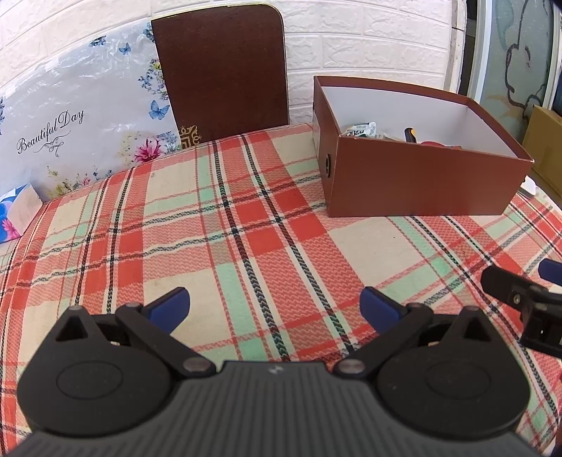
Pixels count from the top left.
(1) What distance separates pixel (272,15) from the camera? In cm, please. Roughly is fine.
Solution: 33 centimeters
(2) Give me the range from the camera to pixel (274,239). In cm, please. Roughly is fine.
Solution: 28 centimeters
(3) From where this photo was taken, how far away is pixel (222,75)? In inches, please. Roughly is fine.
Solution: 15 inches
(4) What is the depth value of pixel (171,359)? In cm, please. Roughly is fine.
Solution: 6 centimeters
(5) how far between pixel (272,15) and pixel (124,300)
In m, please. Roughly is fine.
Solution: 0.46 meters
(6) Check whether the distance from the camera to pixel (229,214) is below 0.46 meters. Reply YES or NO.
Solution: YES
